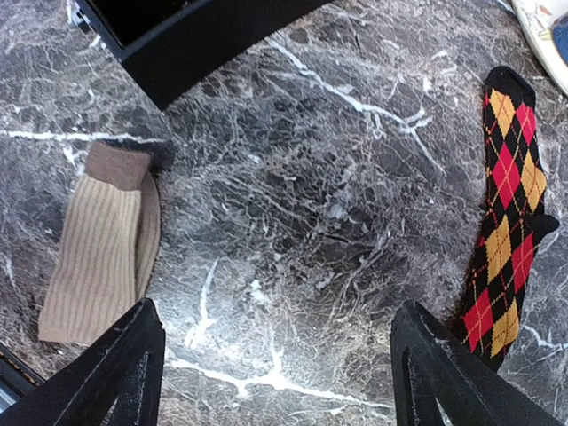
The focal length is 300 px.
To keep the argyle sock at (516, 224) in view, which half of the photo should you cover, the right or left? Format: JSON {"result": "left"}
With the gripper at the image centre, which of its sides is less likely to bump the argyle sock at (516, 224), right or left? Format: JSON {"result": "left"}
Starting from the centre of the picture, which direction leads away from the darker brown cuff at (119, 168), left or right? Format: JSON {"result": "right"}
